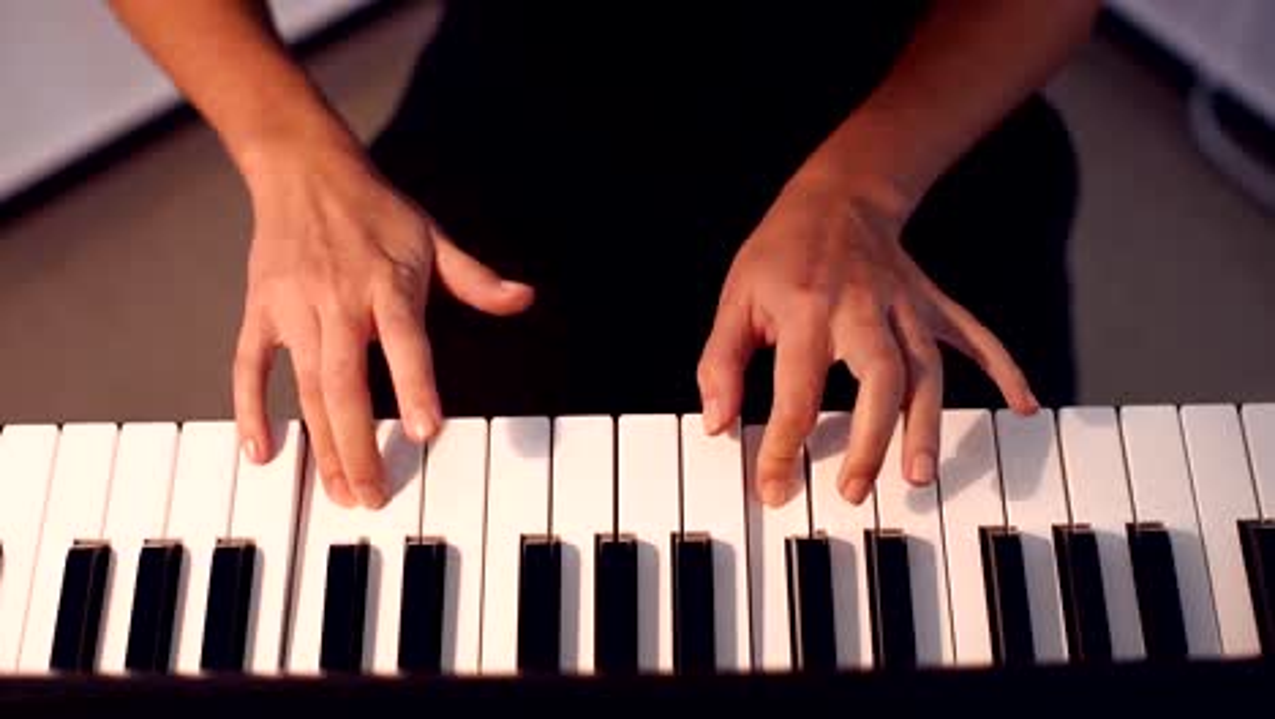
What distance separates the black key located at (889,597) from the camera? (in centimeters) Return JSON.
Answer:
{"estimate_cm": 64.6}
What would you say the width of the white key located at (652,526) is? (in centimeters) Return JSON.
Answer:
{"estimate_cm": 2.3}
